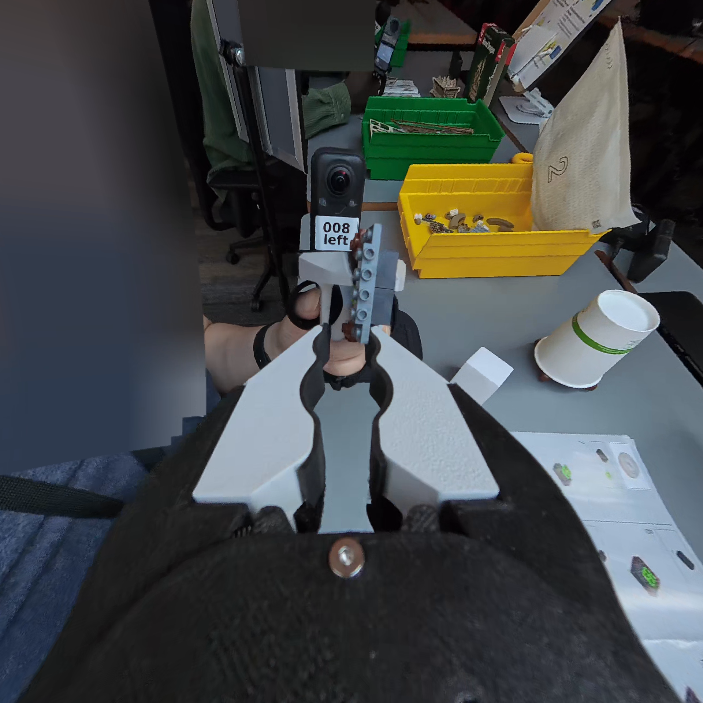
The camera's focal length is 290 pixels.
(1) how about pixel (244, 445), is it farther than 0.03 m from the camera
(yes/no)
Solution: Yes
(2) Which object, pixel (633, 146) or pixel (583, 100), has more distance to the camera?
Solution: Pixel (633, 146)
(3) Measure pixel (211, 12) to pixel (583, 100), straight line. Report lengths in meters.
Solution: About 0.635 m
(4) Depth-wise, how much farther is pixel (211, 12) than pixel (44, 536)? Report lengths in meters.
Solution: About 0.345 m
